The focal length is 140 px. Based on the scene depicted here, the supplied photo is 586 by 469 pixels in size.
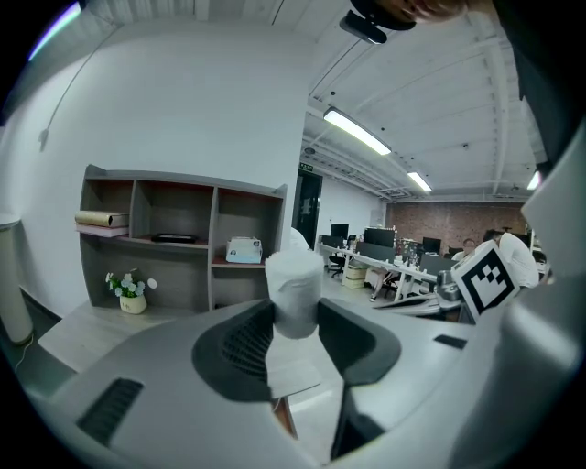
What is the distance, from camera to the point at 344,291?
256.2 centimetres

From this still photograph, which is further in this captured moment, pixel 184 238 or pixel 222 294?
pixel 222 294

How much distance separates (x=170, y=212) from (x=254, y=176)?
393 millimetres

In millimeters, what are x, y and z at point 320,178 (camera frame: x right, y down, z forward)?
(804, -1594, 3755)

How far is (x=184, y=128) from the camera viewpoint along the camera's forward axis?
42.7 centimetres

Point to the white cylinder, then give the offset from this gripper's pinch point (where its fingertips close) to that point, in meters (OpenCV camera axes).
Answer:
[296,291], offset (-0.006, -0.015, -0.023)

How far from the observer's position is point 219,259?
50.4cm

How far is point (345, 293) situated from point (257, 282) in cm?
237.1

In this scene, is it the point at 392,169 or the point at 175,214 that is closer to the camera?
the point at 175,214

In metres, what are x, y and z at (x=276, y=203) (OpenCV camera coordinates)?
(-0.067, -0.129, 0.579)

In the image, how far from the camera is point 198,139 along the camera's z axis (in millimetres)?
463

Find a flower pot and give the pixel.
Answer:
[131, 294]

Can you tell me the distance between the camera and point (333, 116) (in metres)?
1.254

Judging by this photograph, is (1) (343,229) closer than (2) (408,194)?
Yes

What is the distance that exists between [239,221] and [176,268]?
0.357 meters

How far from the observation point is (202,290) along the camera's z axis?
54.5cm

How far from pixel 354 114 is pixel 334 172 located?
78.03 inches

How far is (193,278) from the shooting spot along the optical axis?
1.729 ft

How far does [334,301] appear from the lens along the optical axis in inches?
3.50
